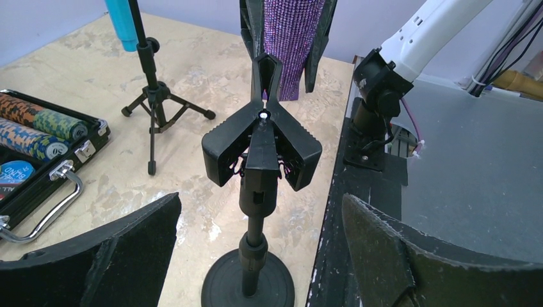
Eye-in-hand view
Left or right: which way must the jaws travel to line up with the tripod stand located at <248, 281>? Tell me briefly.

Looks like left.

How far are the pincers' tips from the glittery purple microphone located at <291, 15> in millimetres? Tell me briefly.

My estimate: 128 mm.

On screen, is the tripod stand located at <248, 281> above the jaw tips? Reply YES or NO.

NO.

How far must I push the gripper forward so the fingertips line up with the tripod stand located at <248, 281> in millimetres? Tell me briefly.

9 mm or so.

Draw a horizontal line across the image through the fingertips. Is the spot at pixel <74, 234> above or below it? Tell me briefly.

In the image, the spot at pixel <74, 234> is below the fingertips.

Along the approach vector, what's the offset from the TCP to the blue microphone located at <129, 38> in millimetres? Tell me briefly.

332 mm in the pointing direction.

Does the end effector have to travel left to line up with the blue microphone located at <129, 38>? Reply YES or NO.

YES.

